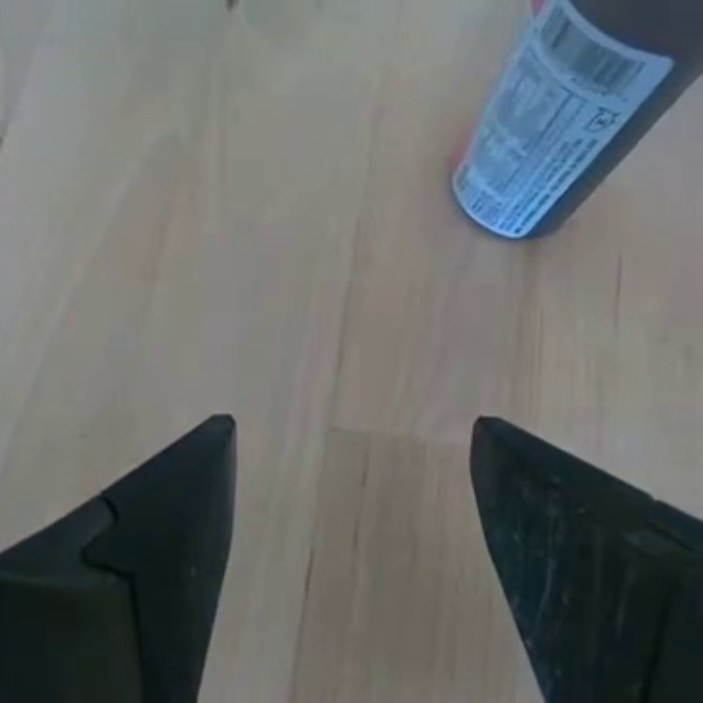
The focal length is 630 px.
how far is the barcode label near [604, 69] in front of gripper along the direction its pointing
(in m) 0.023 m
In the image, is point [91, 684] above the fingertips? no
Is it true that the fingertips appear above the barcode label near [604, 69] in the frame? no
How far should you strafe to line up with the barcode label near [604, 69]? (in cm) 4.4 cm right
